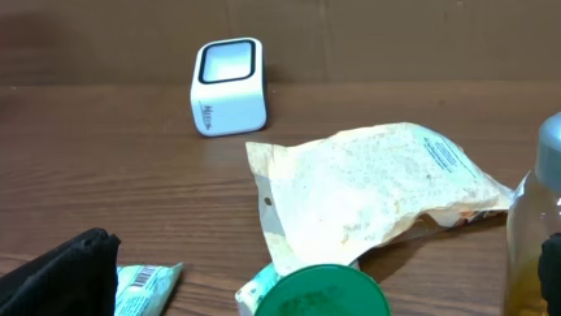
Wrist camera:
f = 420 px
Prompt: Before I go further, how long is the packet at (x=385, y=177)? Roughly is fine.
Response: ~19 cm

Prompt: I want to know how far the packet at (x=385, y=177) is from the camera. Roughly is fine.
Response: ~35 cm

